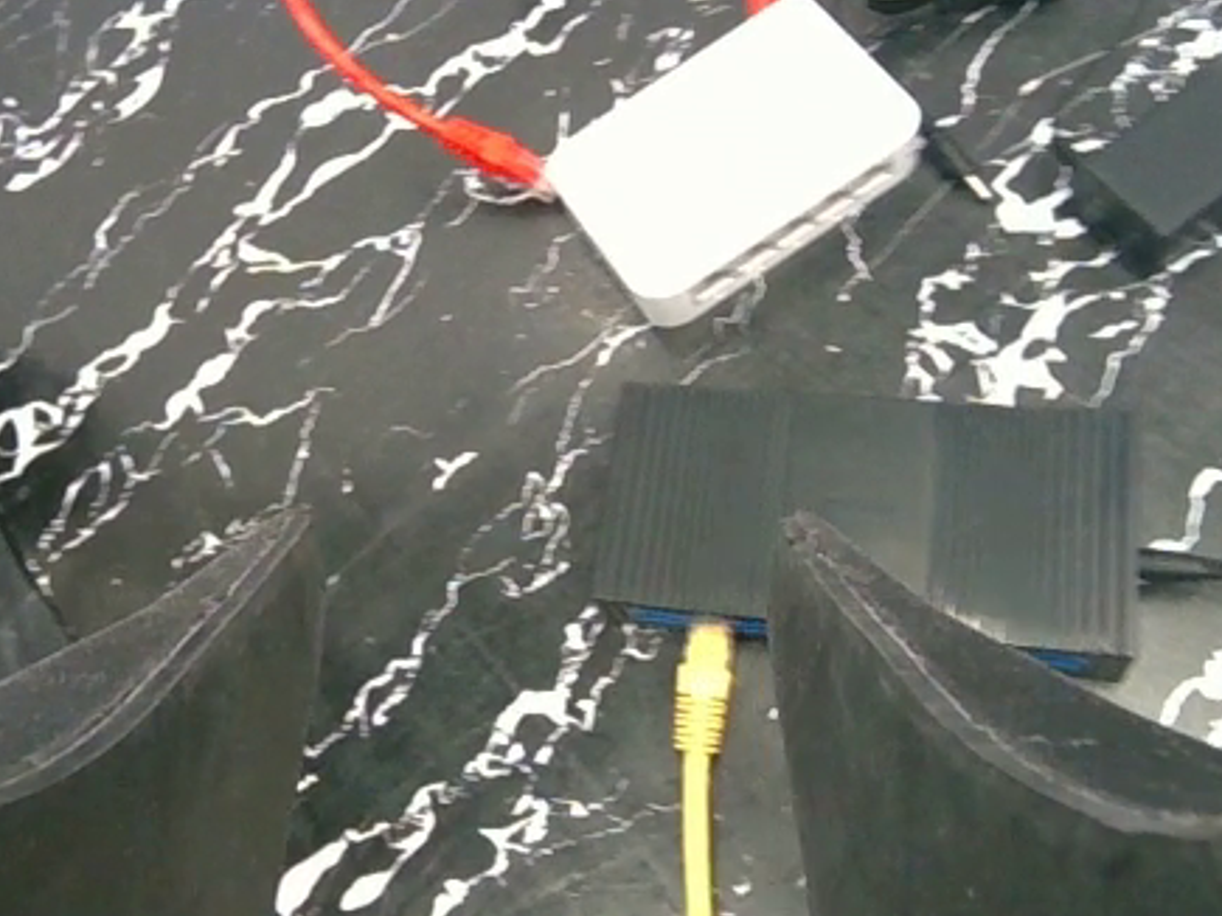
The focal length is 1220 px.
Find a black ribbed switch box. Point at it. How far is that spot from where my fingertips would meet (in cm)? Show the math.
Where the fingertips would meet: at (493, 525), depth ≈ 14.9 cm
Black ribbed switch box: at (973, 493), depth ≈ 32.2 cm
Forward = object depth - fingertip depth = 32.2 - 14.9 = 17.3 cm
Right of the fingertips ≈ 11.8 cm
Down from the fingertips ≈ 1.2 cm
Straight-line distance = sqrt(forward^2 + right^2 + down^2) = sqrt(17.3^2 + 11.8^2 + 1.2^2) = 21.0 cm
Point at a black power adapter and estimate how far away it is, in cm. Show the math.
Position in the image: (1181, 172)
Edge pixels: (1145, 119), (1216, 223)
Size in pixels = sqrt((1216 - 1145)^2 + (223 - 119)^2) = 126 px
True size ≈ 3.6 cm
Distance = focal length * true size / size in pixels = 1220 * 3.6 / 126 = 34.9 cm
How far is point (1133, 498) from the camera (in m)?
0.310
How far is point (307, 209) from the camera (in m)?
0.448
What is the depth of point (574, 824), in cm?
33.7
